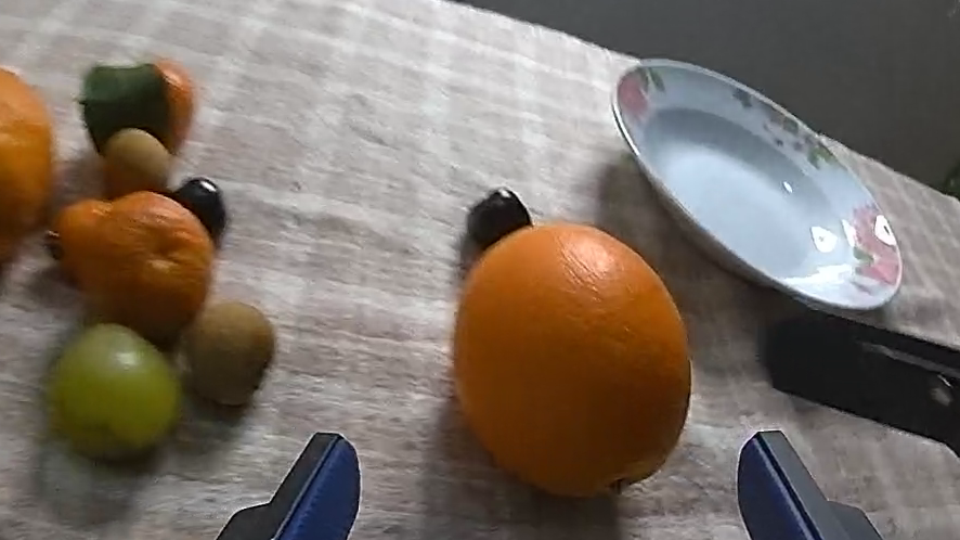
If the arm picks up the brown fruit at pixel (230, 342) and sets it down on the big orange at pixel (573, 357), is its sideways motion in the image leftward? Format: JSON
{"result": "no"}
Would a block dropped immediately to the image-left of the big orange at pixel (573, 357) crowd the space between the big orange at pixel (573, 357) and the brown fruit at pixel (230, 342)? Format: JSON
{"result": "yes"}
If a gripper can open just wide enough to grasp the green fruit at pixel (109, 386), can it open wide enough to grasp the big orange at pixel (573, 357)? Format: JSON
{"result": "no"}
